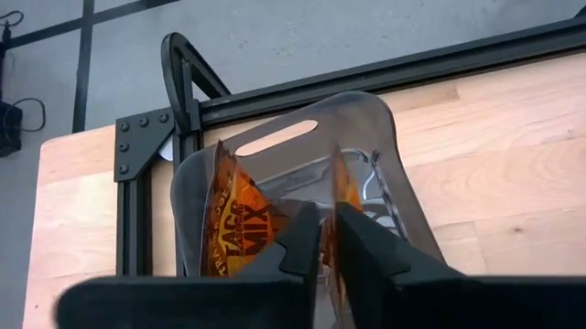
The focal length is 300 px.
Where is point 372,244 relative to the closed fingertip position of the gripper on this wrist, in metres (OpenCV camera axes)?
(0.008, 0.000, -0.038)

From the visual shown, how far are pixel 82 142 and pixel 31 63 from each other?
5.862 feet

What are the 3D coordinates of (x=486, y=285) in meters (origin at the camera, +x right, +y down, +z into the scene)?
(0.022, 0.014, 0.034)

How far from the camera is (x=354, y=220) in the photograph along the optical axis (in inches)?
3.40

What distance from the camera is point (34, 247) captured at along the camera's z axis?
28.3cm

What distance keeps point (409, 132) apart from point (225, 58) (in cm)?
122.2

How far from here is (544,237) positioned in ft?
0.664

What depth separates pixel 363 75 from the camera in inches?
9.35

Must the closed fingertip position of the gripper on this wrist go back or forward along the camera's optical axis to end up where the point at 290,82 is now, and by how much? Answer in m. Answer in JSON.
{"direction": "forward", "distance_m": 0.138}

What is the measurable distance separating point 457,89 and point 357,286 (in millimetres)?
218

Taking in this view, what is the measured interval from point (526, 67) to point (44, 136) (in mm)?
1822

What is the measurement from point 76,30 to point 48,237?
1.736 meters

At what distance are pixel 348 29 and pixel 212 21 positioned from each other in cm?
62.6

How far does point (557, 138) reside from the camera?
21.5 cm

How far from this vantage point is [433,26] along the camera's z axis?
114.5 cm

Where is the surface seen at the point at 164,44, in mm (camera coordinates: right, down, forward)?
(-108, -102, 244)

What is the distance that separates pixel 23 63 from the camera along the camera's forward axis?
1.559 metres

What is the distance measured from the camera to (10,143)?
4.629ft

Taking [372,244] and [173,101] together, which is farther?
[173,101]

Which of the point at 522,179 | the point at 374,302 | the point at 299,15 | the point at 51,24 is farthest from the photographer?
the point at 51,24

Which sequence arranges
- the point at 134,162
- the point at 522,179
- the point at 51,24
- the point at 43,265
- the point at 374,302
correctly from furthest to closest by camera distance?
the point at 51,24, the point at 43,265, the point at 134,162, the point at 522,179, the point at 374,302

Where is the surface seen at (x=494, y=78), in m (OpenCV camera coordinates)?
(0.159, -0.071, 0.234)

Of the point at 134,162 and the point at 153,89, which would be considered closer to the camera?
the point at 134,162

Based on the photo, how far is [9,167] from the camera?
4.630 feet

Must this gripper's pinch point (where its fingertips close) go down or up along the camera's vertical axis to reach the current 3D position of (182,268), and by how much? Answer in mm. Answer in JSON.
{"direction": "down", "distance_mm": 60}

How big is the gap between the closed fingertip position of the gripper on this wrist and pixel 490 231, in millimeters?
166

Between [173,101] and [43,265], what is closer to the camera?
[173,101]
